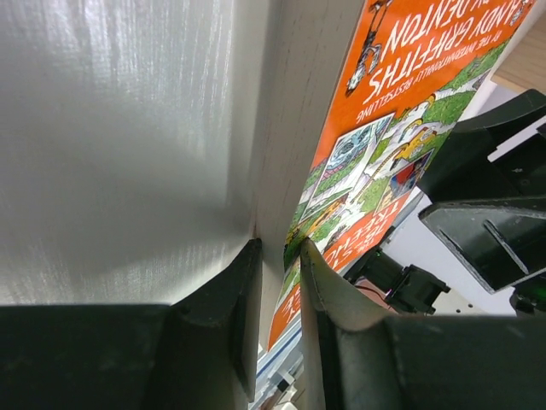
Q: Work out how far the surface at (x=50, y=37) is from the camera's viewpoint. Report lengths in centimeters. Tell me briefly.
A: From where the picture was taken, the surface at (x=50, y=37) is about 5 cm away.
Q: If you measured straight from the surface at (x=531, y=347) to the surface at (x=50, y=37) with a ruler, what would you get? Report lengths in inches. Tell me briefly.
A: Taking depth into account, the surface at (x=531, y=347) and the surface at (x=50, y=37) are 3 in apart.
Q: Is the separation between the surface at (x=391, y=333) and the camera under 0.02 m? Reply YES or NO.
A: NO.
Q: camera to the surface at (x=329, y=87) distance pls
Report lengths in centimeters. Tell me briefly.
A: Looking through the camera, the surface at (x=329, y=87) is about 9 cm away.
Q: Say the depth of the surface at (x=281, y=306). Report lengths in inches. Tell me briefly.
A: The surface at (x=281, y=306) appears at a camera distance of 7 in.
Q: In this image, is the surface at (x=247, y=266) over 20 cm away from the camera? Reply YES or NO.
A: NO.
